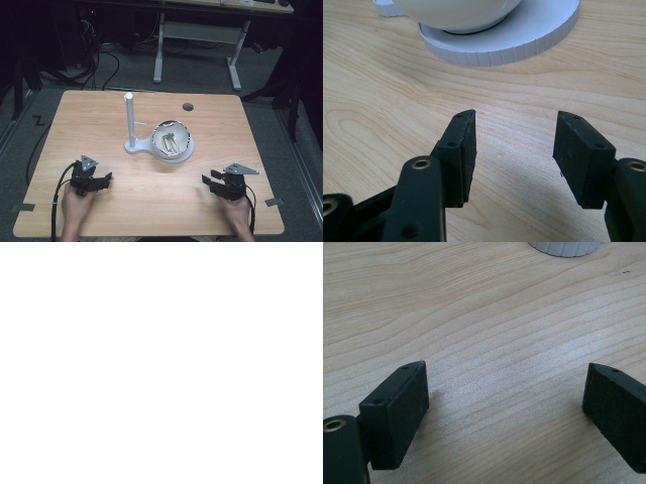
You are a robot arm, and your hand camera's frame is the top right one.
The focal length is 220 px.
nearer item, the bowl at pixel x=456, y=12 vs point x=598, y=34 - The bowl at pixel x=456, y=12.
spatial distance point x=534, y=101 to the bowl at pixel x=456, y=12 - 8.7cm.
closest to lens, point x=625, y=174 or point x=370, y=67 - Point x=625, y=174.
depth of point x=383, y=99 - 19.5cm.
